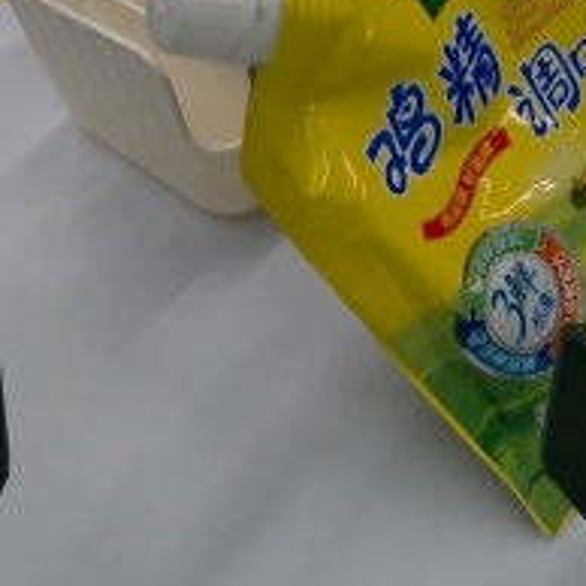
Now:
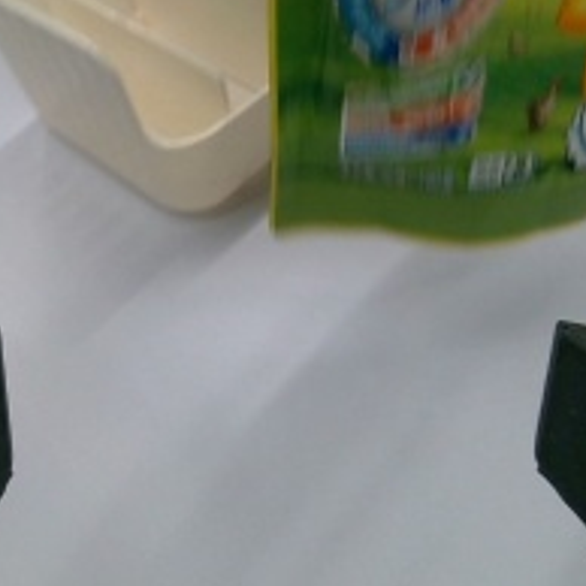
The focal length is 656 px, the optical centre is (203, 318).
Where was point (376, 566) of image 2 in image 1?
[430, 570]
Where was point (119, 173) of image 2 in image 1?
[155, 174]
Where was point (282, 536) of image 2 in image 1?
[335, 540]
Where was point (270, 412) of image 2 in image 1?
[317, 415]
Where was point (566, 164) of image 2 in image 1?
moved
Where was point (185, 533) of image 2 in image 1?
[237, 537]
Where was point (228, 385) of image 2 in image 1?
[273, 388]
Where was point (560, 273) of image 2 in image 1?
out of view
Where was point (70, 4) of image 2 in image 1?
[107, 4]
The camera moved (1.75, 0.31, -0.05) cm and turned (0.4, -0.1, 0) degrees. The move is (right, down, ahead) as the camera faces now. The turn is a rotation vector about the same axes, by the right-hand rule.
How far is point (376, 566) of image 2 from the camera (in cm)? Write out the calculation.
In image 1: (430, 570)
Lens distortion: small
Corrected for the turn = (430, 570) rotated by (-0.4, 0.1, 0) degrees = (432, 575)
Parallax in x = 432 - 376 = 56 px
Pixels from centre = 432 - 203 = 229 px
Depth = (focal length * move right - pixels from centre * move ahead) / parallax = (656 * 1.75 - 229 * (-0.05)) / 56 = (1148 - (-11.45)) / 56 = 1159.45 / 56 = 20.7 cm
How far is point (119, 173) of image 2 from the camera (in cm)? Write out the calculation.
In image 1: (155, 174)
Lens distortion: small
Corrected for the turn = (155, 174) rotated by (-0.4, 0.1, 0) degrees = (156, 179)
Parallax in x = 156 - 119 = 37 px
Pixels from centre = 156 - 203 = -47 px
Depth = (focal length * move right - pixels from centre * move ahead) / parallax = (656 * 1.75 - (-47) * (-0.05)) / 37 = (1148 - 2.35) / 37 = 1145.65 / 37 = 31.0 cm
